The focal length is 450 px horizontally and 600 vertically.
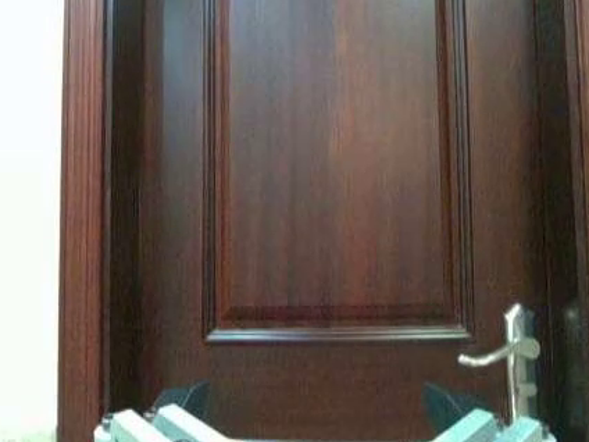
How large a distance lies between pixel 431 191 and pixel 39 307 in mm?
612

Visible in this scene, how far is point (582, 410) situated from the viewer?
0.594 metres

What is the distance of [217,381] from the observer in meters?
0.721

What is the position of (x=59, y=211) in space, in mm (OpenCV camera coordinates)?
(-345, -9, 665)

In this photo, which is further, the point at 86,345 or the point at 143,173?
the point at 143,173

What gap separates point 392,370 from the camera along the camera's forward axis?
27.54 inches

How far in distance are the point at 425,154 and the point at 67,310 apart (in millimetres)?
567

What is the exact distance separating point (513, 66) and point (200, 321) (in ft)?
1.908

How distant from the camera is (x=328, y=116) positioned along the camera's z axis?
0.749 meters

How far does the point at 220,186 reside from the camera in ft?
2.478

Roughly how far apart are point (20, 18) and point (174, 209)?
1.077 ft

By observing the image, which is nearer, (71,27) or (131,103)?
(71,27)

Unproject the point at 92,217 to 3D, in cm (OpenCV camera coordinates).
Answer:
(-29.3, -0.3, 66.0)

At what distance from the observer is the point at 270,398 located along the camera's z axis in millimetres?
713

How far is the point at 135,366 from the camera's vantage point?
0.719 metres

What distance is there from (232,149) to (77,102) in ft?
0.781

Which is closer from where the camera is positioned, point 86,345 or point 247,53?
point 86,345

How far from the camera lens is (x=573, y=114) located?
24.66 inches

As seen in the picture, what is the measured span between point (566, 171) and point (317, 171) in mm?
359

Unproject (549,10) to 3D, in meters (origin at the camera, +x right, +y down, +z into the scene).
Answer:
(0.379, -0.235, 0.688)

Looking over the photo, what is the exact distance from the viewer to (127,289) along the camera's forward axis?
27.79 inches
